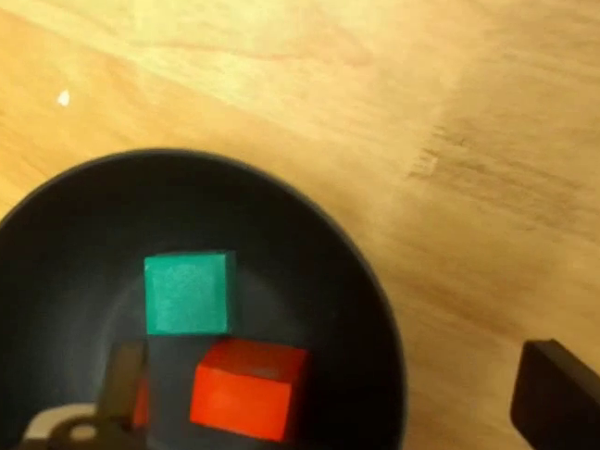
From the viewpoint of this photo, the orange block near 243,402 is 26cm away.
The z-distance from the camera to the green block near 187,295 is 27cm.
The real width of the orange block near 243,402 is roughly 4cm.
As the crow flies, the green block near 187,295 to the orange block near 243,402 is 5cm.
The true width of the green block near 187,295 is 3cm.
